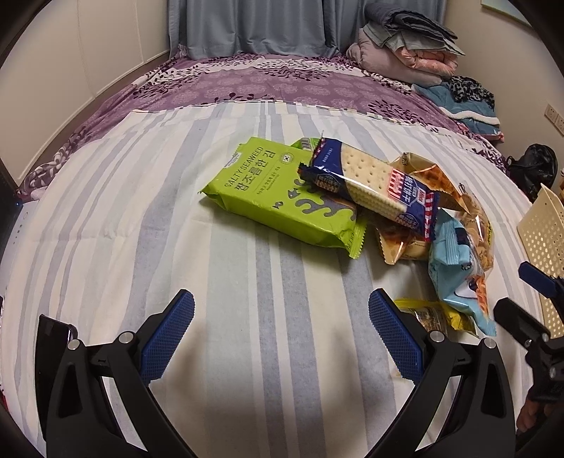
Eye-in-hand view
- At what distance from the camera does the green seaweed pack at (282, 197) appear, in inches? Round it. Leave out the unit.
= 7
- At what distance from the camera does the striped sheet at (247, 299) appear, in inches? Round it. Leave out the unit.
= 6
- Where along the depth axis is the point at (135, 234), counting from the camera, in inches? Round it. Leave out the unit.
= 7
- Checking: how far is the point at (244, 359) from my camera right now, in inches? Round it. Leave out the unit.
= 5
